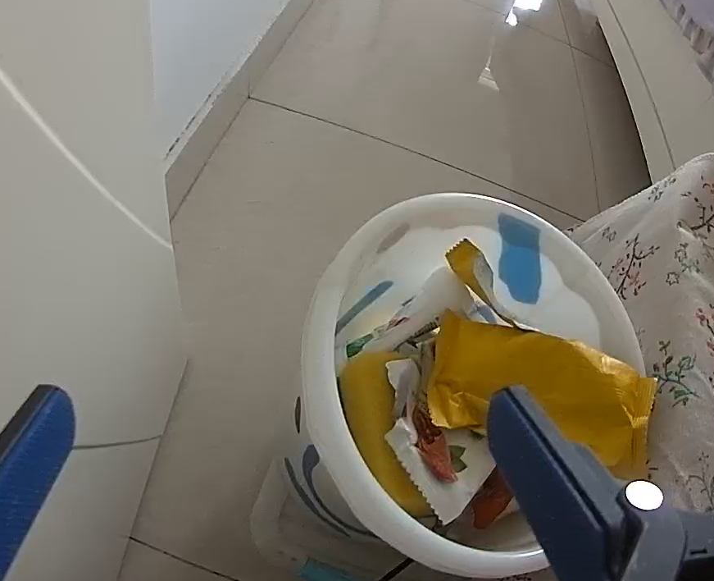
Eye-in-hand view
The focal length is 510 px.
Q1. please estimate depth for the floor at 407,22
No need to be exact. Answer in a sentence.
A1. The floor at 407,22 sits about 36 in away.

Q2. please estimate depth for point 426,42
No need to be exact. Answer in a sentence.
A2. Point 426,42 sits about 35 in away.

Q3. please estimate depth for point 308,235
No need to be exact. Answer in a sentence.
A3. Point 308,235 sits about 24 in away.

Q4. please estimate depth for point 447,510
No need to be exact. Answer in a sentence.
A4. Point 447,510 sits about 8 in away.

Q5. please estimate depth for point 62,275
No need to be exact. Answer in a sentence.
A5. Point 62,275 sits about 6 in away.

Q6. please estimate depth for point 595,135
No need to be exact. Answer in a sentence.
A6. Point 595,135 sits about 35 in away.

Q7. How do point 397,421 and point 340,423 compare, which is closer to the camera? Tell me briefly.
A7. Should be point 340,423.

